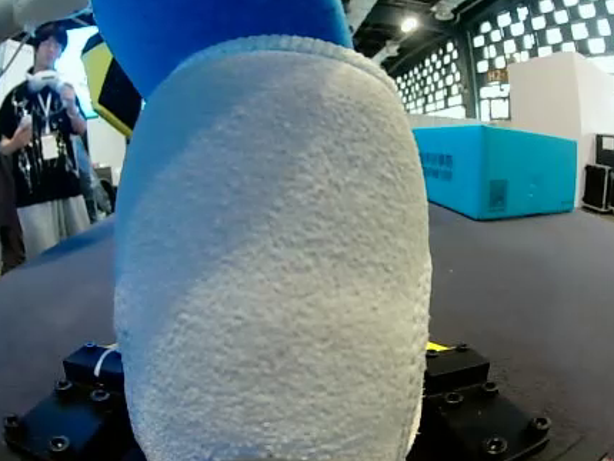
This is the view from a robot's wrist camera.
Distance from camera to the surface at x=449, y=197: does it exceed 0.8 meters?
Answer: Nope.
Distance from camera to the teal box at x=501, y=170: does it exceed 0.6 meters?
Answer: Nope.
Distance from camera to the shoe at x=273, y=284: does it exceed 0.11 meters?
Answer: Nope.
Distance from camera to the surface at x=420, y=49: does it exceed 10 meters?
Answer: Nope.
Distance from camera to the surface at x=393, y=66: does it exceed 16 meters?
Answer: Nope.
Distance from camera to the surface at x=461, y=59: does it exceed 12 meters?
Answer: Nope.
